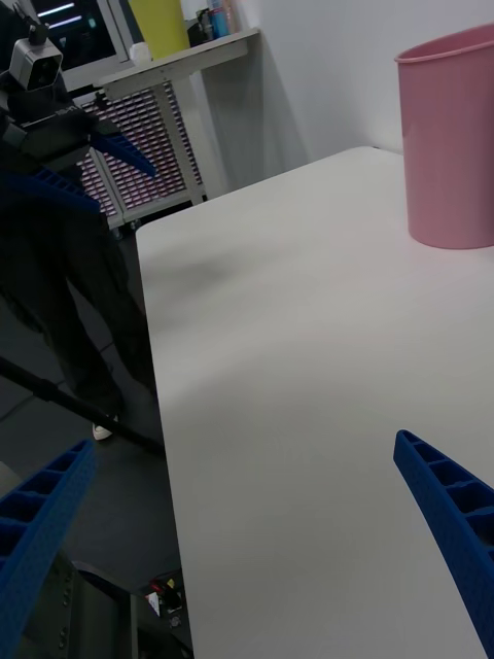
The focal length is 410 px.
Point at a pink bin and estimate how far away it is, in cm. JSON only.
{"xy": [447, 97], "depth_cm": 41.7}
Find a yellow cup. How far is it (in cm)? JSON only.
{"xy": [164, 28], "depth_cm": 148.6}
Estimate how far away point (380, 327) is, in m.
0.436
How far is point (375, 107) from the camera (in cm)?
91.3
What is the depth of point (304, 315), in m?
0.493
